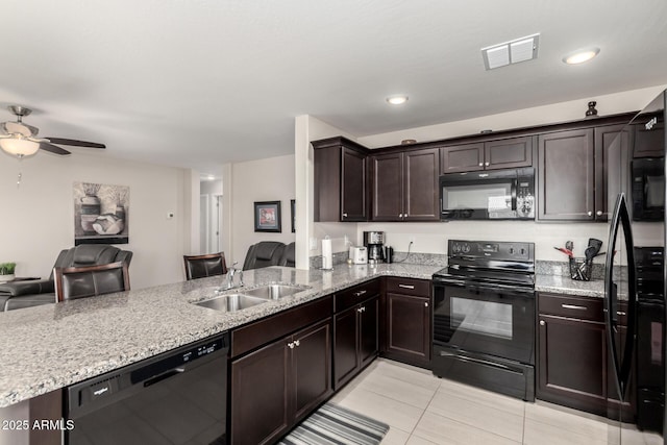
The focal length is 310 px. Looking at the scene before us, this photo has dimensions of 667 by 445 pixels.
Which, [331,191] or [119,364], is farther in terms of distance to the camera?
[331,191]

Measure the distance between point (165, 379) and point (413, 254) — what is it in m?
2.79

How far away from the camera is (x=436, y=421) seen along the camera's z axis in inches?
84.9

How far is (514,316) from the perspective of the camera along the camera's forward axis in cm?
239

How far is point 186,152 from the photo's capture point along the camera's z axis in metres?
4.89

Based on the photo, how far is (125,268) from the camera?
7.40 feet

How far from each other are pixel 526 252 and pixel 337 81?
226 centimetres

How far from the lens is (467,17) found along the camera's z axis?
5.34ft

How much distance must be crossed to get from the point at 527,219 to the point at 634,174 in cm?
147

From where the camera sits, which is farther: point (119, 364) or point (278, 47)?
point (278, 47)

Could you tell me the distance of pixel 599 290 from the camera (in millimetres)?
2162

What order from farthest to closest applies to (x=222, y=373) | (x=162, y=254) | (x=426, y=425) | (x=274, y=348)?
(x=162, y=254)
(x=426, y=425)
(x=274, y=348)
(x=222, y=373)

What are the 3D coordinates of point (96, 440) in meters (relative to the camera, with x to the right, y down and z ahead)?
(-0.82, 0.76, 1.07)

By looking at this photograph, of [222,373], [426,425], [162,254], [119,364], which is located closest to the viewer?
[119,364]

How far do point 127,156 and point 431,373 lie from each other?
551 centimetres

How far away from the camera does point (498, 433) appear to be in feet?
6.67

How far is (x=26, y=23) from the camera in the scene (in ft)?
5.42

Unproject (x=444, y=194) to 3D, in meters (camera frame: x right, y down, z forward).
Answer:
(1.09, -0.28, 3.02)

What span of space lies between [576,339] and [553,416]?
0.58 meters

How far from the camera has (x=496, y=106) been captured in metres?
2.92

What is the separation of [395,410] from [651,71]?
10.1ft

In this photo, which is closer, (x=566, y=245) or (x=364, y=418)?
(x=364, y=418)

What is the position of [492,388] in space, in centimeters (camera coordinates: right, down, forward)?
(128, 134, 249)
